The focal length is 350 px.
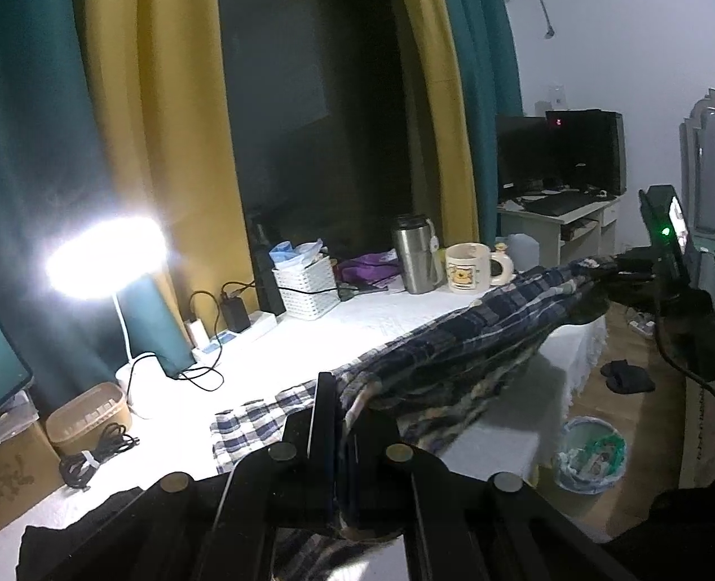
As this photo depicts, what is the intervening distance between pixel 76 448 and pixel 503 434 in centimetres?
60.6

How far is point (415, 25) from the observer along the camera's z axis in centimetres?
79.2

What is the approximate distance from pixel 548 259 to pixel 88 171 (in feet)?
4.73

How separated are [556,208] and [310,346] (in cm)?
117.5

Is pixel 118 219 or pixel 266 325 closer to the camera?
pixel 118 219

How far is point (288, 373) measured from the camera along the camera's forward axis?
56.7cm

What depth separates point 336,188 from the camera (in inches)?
35.41

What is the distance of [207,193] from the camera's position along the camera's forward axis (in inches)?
22.89

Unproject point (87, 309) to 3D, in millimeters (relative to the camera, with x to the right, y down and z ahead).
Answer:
(-442, 29, 443)

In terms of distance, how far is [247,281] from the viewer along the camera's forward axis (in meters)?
0.71

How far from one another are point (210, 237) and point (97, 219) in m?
0.24

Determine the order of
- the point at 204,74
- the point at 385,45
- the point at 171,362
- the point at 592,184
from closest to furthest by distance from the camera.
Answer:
the point at 204,74, the point at 171,362, the point at 385,45, the point at 592,184

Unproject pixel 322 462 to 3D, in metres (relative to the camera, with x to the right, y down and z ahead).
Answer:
(-0.009, 0.043, 0.080)

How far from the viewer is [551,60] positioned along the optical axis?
1.49m

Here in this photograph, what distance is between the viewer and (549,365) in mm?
450

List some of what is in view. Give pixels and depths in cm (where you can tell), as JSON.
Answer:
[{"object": "white-covered table", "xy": [320, 340], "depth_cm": 64.8}, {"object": "plaid pants", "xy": [461, 340]}, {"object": "bright desk lamp", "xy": [109, 258], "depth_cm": 37.1}]

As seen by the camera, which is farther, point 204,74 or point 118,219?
point 204,74

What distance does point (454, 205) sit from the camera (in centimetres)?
98.6
